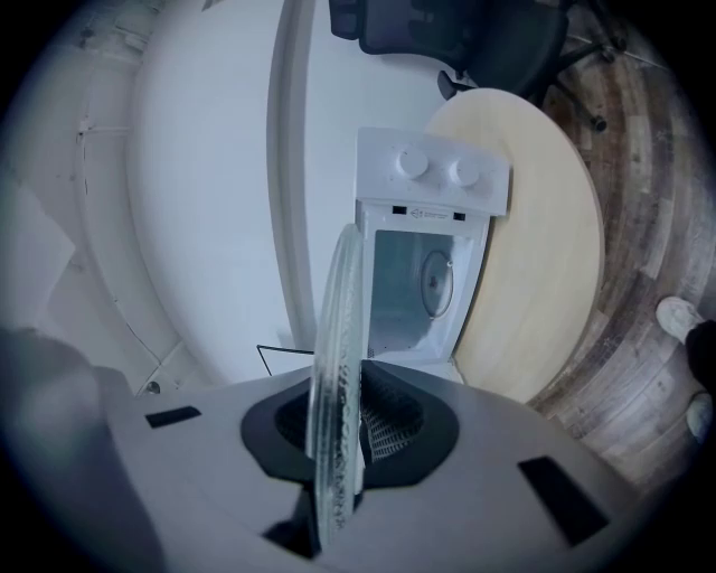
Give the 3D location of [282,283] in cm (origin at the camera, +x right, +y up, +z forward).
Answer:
(-49.0, -0.4, 104.2)

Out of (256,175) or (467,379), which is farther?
(256,175)

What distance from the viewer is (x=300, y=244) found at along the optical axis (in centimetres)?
102.9

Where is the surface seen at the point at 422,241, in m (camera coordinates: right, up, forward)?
(0.197, 0.128, 0.490)

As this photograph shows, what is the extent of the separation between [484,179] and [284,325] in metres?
1.329

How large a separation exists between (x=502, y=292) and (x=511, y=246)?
79 mm

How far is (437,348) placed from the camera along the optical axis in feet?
1.195

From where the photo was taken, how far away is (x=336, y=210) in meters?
0.930

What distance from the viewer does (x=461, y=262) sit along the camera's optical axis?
30.4cm

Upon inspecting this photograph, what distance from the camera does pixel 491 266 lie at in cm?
26.7

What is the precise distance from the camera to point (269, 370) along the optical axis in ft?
4.102

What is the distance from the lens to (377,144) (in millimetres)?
179

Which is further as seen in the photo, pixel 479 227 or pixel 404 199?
pixel 479 227

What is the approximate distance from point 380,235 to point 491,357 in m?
0.416

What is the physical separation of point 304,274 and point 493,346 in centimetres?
109.1

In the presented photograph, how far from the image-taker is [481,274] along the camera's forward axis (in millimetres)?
294

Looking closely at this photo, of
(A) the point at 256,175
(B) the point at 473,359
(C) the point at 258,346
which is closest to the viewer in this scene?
(B) the point at 473,359

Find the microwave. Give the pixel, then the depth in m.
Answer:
[431,246], 0.437 m
